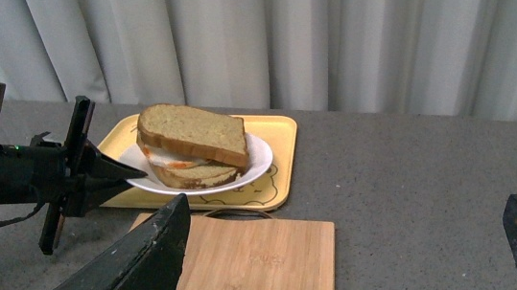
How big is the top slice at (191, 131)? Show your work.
Physical span ≈ 14.3 cm
Edges: (138, 119), (245, 144)
Span in pixels = √((245 - 138)² + (144 - 119)²) = 110 px
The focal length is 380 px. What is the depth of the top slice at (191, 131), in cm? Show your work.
Distance from the camera = focal length × physical span / span in pixels = 380 × 14.3 / 110 = 49.4 cm
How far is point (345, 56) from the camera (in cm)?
70.5
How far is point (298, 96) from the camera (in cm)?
72.3
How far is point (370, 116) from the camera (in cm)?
70.9
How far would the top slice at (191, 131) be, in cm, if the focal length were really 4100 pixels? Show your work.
Distance from the camera = focal length × physical span / span in pixels = 4100 × 14.3 / 110 = 533.0 cm
